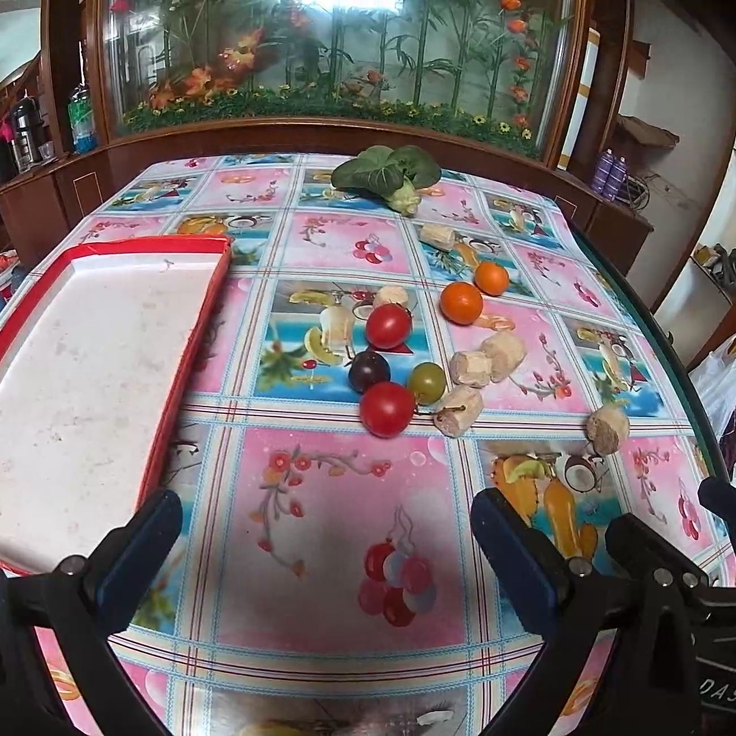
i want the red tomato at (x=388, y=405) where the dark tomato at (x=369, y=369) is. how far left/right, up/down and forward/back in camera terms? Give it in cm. left 0.8 centimeters / up 2.0 centimeters / forward 1.9 centimeters
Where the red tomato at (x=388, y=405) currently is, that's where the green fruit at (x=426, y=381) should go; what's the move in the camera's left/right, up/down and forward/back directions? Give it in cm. left 2.7 centimeters / down 1.3 centimeters / back 1.9 centimeters
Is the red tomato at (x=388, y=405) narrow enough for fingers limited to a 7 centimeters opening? yes
